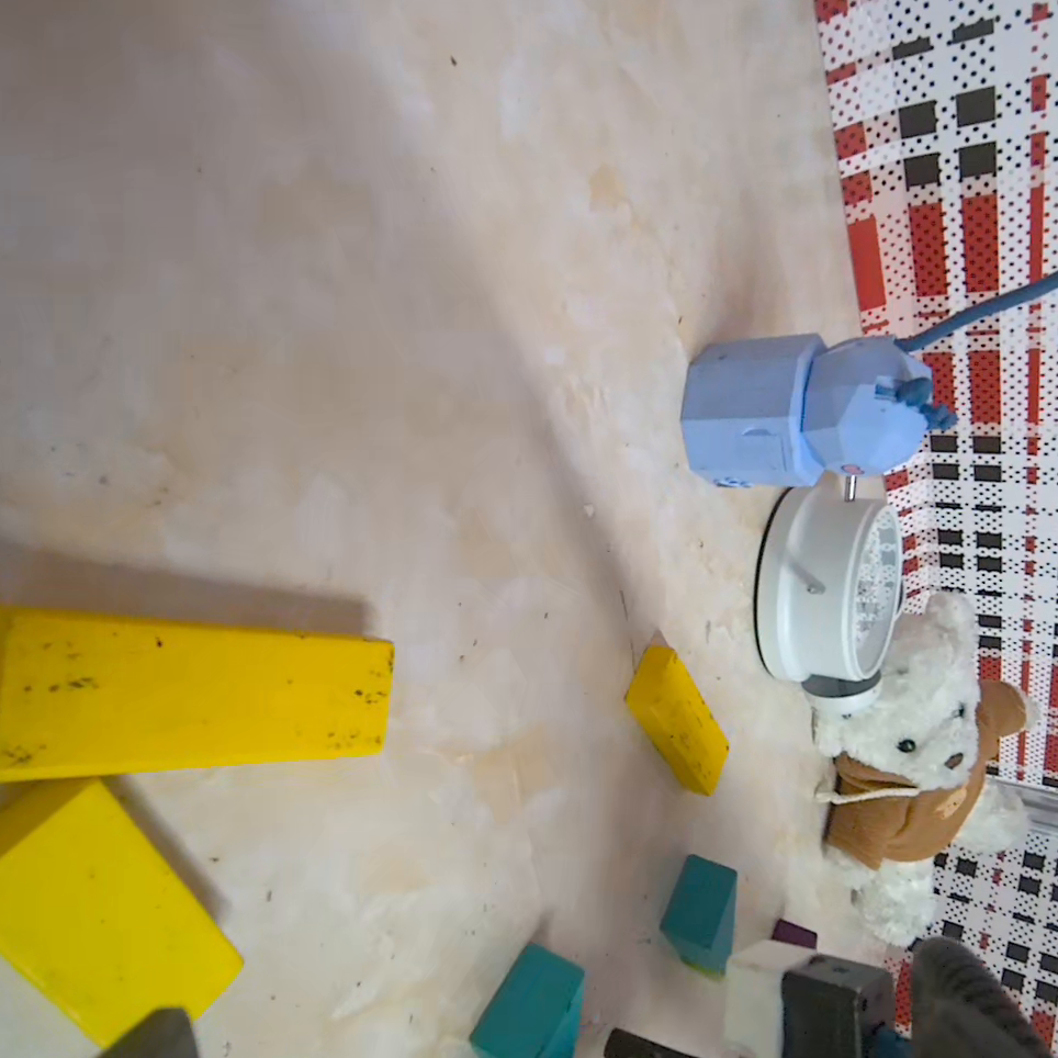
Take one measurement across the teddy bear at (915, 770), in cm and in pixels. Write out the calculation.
True span ≈ 18.3 cm
Edges: (828, 819), (1027, 710)
Span in the image = √((1027 − 828)² + (819 − 710)²) = 227 px
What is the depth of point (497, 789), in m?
0.268
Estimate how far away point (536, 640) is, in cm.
27.4
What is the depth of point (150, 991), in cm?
16.1
